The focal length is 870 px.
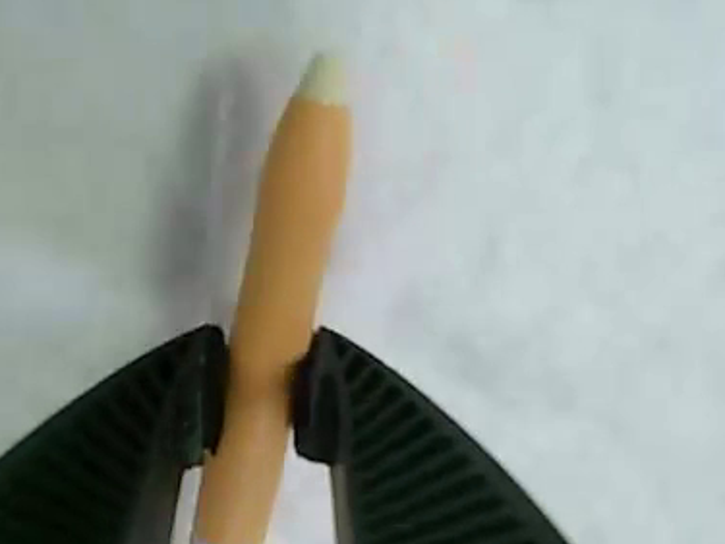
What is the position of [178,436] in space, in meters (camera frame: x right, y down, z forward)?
(-0.023, 0.021, 0.109)

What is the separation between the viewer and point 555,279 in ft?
0.460

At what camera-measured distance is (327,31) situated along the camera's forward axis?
12.1 centimetres

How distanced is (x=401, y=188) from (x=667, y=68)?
0.136ft

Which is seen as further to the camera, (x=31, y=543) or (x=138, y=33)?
(x=138, y=33)

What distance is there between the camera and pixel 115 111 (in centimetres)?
12.3

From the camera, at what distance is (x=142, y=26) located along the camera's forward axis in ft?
0.388

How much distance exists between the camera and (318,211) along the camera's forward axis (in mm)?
117

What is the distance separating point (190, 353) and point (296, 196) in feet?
0.085

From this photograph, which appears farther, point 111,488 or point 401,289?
point 401,289

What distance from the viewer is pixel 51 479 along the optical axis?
0.094 meters

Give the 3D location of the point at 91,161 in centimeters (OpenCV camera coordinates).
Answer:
(-4.0, -1.6, 12.6)

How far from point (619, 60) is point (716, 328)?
48 millimetres

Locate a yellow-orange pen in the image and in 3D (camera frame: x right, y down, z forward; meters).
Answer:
(287,213), at (-0.010, -0.008, 0.116)

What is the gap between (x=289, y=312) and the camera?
12.2cm

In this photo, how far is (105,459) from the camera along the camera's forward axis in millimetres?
98

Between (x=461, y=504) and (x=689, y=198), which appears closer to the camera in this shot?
(x=461, y=504)
